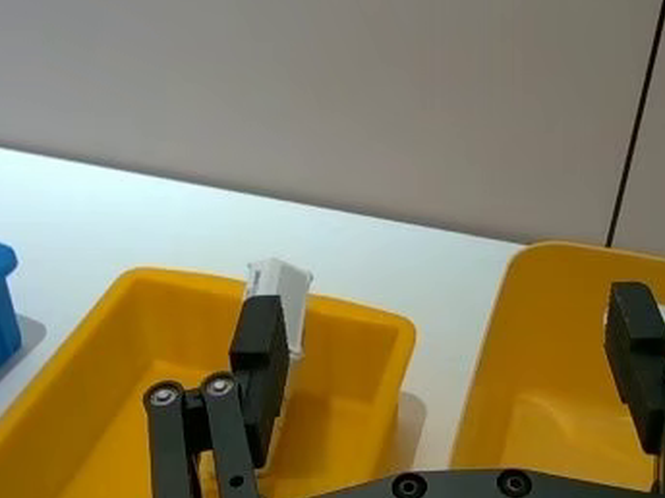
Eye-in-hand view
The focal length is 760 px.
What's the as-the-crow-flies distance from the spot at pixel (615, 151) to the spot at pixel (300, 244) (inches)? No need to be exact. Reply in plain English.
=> Looks like 10 inches.
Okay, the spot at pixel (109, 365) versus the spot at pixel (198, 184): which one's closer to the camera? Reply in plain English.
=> The spot at pixel (109, 365), by the look of it.
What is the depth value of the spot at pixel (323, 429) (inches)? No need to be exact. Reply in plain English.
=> I'd estimate 18 inches.
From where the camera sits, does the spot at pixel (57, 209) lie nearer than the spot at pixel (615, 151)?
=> no
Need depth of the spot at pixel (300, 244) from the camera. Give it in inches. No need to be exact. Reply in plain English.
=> Roughly 24 inches.
